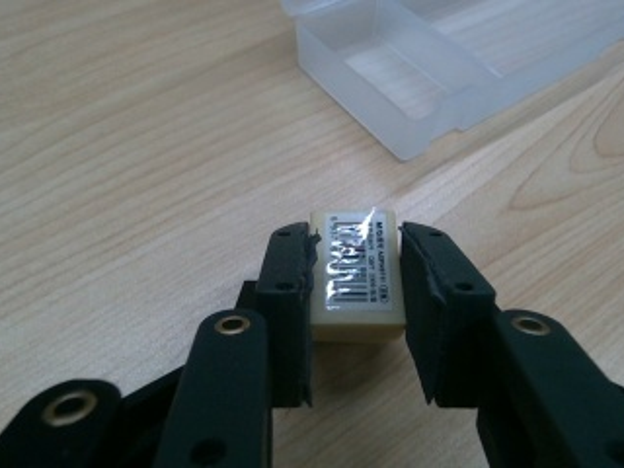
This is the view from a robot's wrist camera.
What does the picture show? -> A black gripper holds a small cream-coloured block with a barcode label above a light wood-grain surface.
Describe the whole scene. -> Two black gripper jaws hold a small, pale block with a barcode label on it. Below is a light wood-grain surface, and a translucent plastic container with compartments sits at the top right.
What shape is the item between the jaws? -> A rectangular block
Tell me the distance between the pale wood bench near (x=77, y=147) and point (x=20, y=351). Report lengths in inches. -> 3.0 in.
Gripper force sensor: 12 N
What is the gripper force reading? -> The gripper force sensor reads 12 N.
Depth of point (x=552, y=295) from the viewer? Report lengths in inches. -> 4.9 in.
